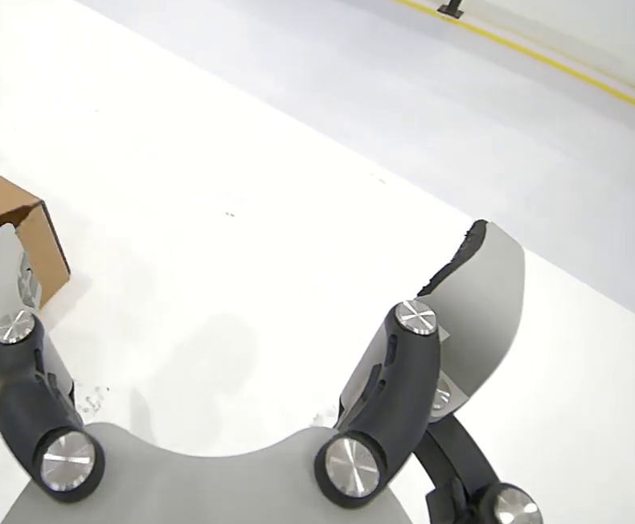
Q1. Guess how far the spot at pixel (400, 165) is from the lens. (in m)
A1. 1.433 m, roughly.

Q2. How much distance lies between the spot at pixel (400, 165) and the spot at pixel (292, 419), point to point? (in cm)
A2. 129.7 cm

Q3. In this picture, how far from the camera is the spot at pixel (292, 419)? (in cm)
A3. Somewhere near 24.4 cm.

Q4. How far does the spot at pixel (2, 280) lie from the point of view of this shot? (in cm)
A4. 8.4 cm or so.

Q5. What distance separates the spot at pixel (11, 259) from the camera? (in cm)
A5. The depth is 8.9 cm.

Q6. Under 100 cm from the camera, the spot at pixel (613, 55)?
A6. no

